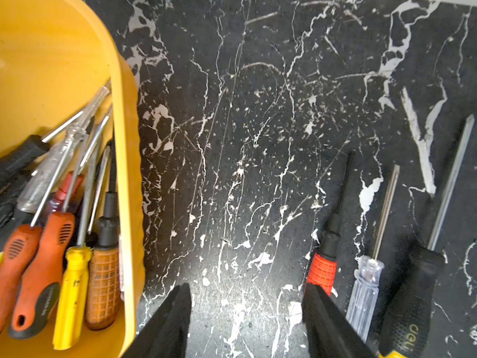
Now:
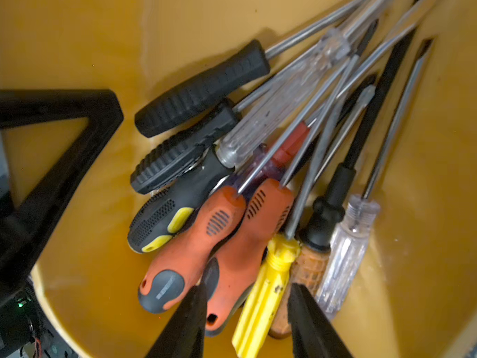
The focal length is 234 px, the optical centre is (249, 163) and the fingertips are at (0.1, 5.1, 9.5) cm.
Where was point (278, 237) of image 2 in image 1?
[72, 248]
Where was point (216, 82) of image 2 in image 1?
[9, 162]
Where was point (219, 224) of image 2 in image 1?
[18, 248]
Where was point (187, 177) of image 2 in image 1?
[2, 229]
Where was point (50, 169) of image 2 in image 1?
out of view
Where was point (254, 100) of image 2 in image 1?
[39, 167]
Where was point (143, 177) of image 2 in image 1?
out of view
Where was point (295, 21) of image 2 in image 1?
[56, 122]
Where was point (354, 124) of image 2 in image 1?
[106, 167]
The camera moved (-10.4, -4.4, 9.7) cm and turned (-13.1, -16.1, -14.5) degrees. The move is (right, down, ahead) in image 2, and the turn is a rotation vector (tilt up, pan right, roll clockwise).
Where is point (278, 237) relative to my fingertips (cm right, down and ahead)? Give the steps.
Match in image 1: (72, 248)
Lens distortion: small
Without the rotation = (72, 248) rotated by (13.1, 16.1, 14.5) degrees = (156, 153)
Parallax in x = 156 − 278 = -122 px
Pixels from centre = 156 − 249 = -93 px
Depth = (focal length × move right − pixels from centre × move ahead) / parallax = (234 × (-10.4) − (-93) × 9.7) / (-122) = (-2433.6 − (-902.1)) / (-122) = -1531.5 / (-122) = 12.6 cm
Right of the camera ≈ 1.5 cm
Down from the camera ≈ 3.7 cm
Offset = (right, down, depth) − fingertips = (1.5, 3.7, 12.6) − (0.1, 5.1, 9.5) = (1.4, -1.4, 3.1) cm
If I closed now, would that point be between the fingertips? no
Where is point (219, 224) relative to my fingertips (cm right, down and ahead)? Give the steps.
Match in image 1: (18, 248)
Lens distortion: small
Without the rotation = (18, 248) rotated by (13.1, 16.1, 14.5) degrees = (121, 141)
Parallax in x = 121 − 219 = -98 px
Pixels from centre = 121 − 249 = -128 px
Depth = (focal length × move right − pixels from centre × move ahead) / parallax = (234 × (-10.4) − (-128) × 9.7) / (-98) = (-2433.6 − (-1241.6)) / (-98) = -1192 / (-98) = 12.2 cm
Right of the camera ≈ -1.5 cm
Down from the camera ≈ 2.9 cm
Offset = (right, down, depth) − fingertips = (-1.5, 2.9, 12.2) − (0.1, 5.1, 9.5) = (-1.6, -2.2, 2.7) cm
If I closed now, would that point be between the fingertips? no
